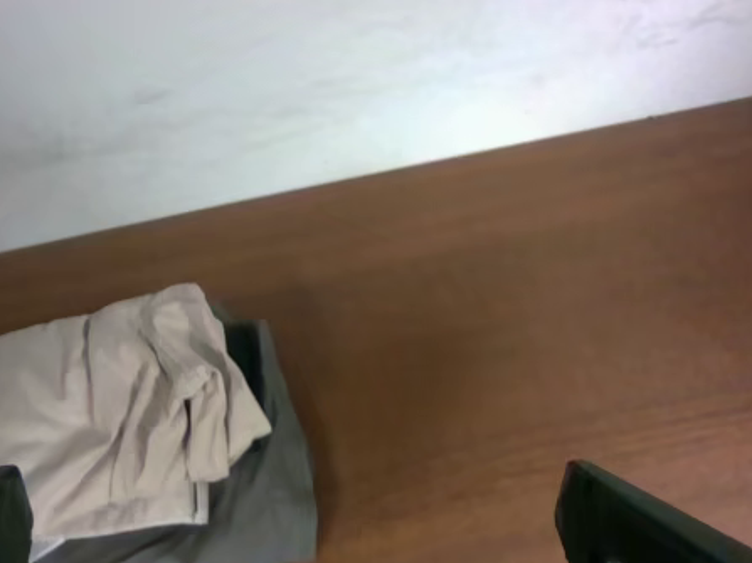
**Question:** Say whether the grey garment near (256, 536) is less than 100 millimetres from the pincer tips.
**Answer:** No.

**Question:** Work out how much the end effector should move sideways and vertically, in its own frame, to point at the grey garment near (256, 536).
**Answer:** Left 32 millimetres and down 278 millimetres.

